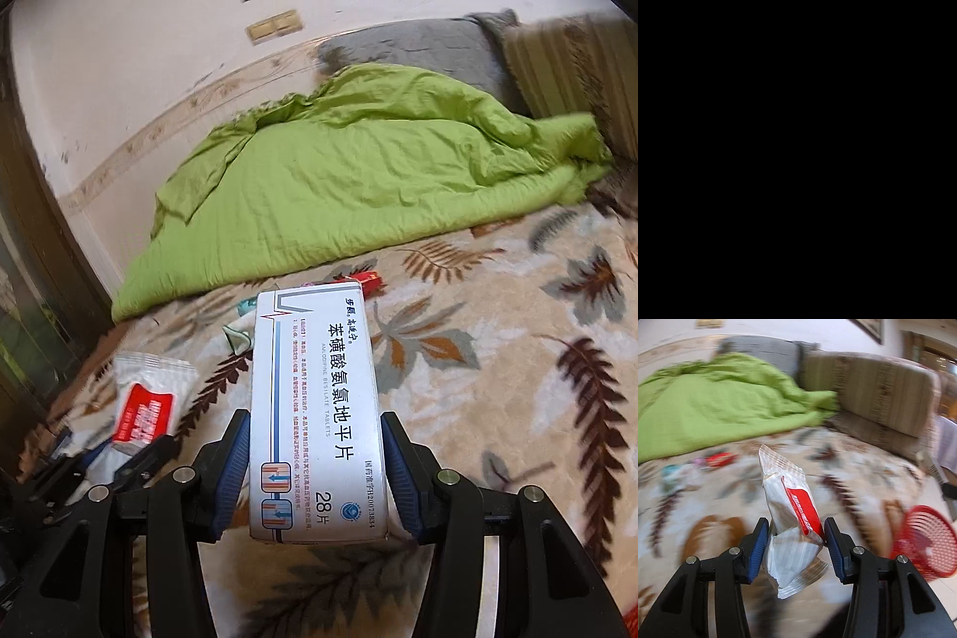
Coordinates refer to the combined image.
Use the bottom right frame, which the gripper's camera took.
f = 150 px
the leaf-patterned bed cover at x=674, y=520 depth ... 8.4 inches.
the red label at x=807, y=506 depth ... 4.9 inches.
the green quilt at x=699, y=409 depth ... 18.6 inches.
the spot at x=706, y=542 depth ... 7.6 inches.
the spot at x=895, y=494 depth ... 13.8 inches.
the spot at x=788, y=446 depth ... 20.5 inches.
